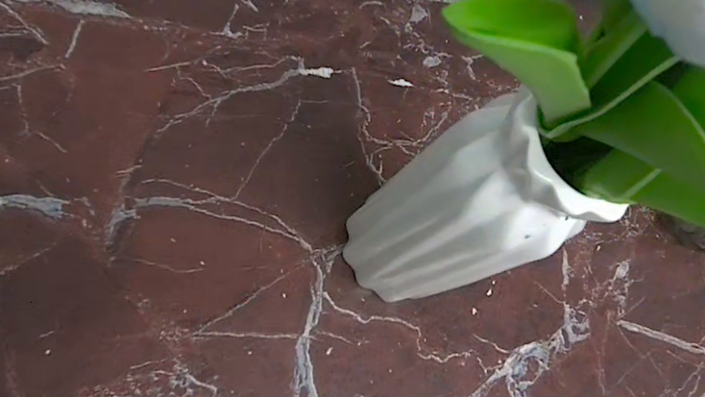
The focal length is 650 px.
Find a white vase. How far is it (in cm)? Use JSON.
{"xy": [480, 207], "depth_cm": 22.9}
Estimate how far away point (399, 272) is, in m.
0.307
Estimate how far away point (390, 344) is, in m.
0.356
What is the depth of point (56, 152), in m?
0.321
